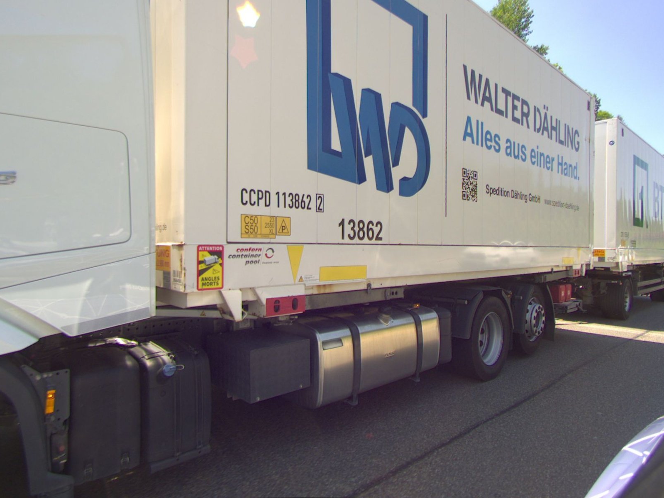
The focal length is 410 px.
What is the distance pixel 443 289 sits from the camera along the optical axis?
16.3ft

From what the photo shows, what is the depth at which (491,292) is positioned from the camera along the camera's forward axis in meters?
5.49

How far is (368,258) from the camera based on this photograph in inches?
130

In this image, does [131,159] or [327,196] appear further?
[327,196]

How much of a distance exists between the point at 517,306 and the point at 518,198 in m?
1.42

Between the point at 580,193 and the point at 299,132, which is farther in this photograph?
the point at 580,193

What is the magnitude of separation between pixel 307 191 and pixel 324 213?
20 centimetres

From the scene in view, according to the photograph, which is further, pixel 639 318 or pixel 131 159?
pixel 639 318

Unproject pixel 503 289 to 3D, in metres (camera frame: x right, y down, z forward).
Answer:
(2.13, 0.49, 5.30)

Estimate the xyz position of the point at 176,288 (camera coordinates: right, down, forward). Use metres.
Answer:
(-1.15, 0.28, 3.00)

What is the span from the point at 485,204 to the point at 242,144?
121 inches

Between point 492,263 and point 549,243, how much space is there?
5.29 ft

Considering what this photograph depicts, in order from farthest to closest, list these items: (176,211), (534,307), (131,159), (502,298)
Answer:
(534,307)
(502,298)
(176,211)
(131,159)

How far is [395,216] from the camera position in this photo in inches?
139

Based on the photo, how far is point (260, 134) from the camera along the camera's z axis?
2580 millimetres

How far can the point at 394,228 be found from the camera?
3368 mm

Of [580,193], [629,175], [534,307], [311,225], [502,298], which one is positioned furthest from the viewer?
[629,175]

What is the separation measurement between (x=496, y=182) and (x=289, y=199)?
296 centimetres

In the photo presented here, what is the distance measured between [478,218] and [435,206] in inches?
31.3

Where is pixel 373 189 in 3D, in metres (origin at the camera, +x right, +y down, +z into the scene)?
(0.33, -0.46, 3.34)

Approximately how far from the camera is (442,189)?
13.2 ft

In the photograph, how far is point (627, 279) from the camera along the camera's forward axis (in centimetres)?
926

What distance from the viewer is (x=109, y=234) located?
78.1 inches
